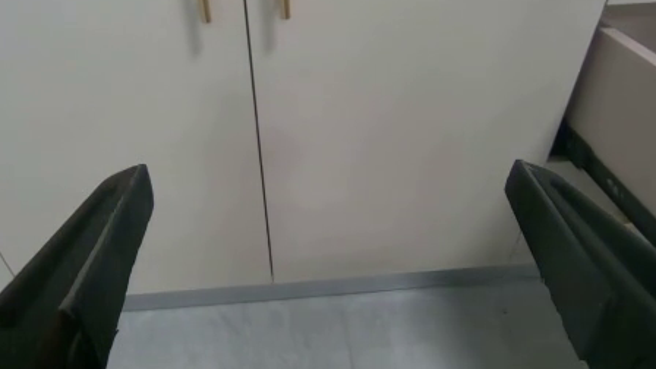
* **sensor-to-spot at pixel <286, 154> distance (cm):** 63
* **sensor-to-spot at pixel <8, 100> distance (cm):** 53
* **sensor-to-cupboard doors at <416, 78> distance (cm):** 59
* **sensor-to-spot at pixel <561, 79> distance (cm):** 61
* **sensor-to-spot at pixel <232, 271> distance (cm):** 77
* **sensor-to-spot at pixel <491, 312> distance (cm):** 89
* **which farther the spot at pixel <407, 319> vs the spot at pixel <645, 223>:** spot at pixel <407, 319>
* **the spot at pixel <407, 319> to the cupboard doors at <416, 78> straight line (cm):** 47
